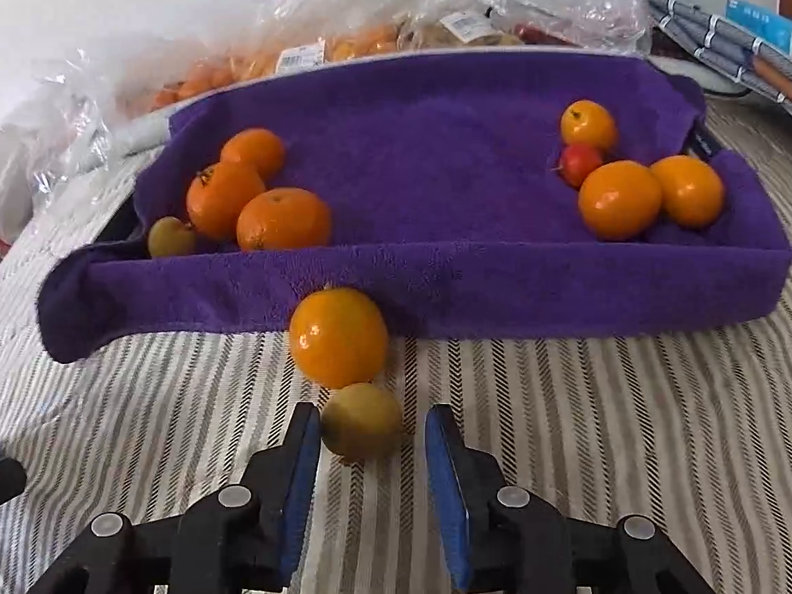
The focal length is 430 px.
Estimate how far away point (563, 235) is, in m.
0.166
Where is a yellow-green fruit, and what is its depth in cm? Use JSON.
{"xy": [363, 422], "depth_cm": 11.9}
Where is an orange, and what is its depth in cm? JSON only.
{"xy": [339, 336], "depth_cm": 13.3}
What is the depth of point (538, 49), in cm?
24.3
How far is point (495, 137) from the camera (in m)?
0.221
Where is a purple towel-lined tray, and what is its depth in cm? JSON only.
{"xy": [432, 266], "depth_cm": 13.2}
